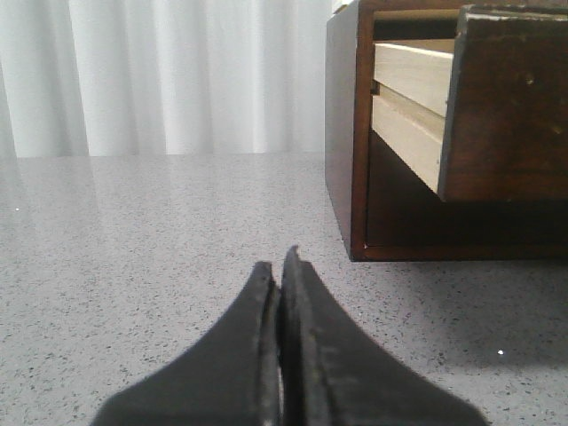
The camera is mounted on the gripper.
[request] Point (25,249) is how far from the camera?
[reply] The camera is 0.422 m from point (25,249).
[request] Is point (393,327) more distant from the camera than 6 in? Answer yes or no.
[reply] Yes
